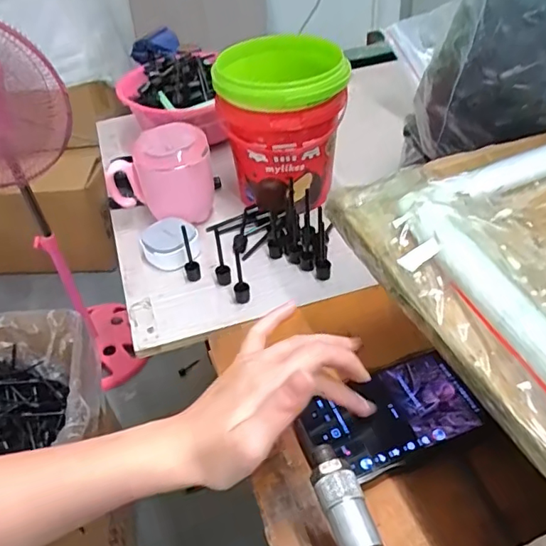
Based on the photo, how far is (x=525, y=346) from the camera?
0.822 ft

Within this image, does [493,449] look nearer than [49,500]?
No

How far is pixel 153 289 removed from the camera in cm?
51.8

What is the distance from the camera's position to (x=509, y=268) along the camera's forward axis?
0.957 ft

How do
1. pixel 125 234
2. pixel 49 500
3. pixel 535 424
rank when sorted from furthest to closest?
1. pixel 125 234
2. pixel 49 500
3. pixel 535 424

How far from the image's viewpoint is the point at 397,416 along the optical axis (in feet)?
1.240

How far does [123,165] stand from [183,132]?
71 millimetres

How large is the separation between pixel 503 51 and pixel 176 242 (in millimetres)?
328

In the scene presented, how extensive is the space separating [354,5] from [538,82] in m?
1.357

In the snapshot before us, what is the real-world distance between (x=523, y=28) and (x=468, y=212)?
0.564 feet

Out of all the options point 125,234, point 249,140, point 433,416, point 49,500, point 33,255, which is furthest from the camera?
point 33,255

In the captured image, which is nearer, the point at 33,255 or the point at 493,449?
the point at 493,449

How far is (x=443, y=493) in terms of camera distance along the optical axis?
0.341m

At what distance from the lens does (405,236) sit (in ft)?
1.070

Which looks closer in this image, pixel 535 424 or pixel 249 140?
pixel 535 424

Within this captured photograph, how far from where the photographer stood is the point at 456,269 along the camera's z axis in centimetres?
29.5

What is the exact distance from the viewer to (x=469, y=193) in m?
0.340

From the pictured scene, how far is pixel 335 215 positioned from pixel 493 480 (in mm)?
204

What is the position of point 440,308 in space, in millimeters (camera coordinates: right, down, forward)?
(91, 19, 287)

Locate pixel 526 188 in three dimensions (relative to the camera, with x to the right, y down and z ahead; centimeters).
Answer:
(16.9, -5.7, 35.5)

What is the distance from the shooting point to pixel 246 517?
3.361ft

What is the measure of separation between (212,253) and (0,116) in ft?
1.967

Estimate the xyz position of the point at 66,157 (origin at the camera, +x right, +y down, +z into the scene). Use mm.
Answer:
(-580, -324, 1476)
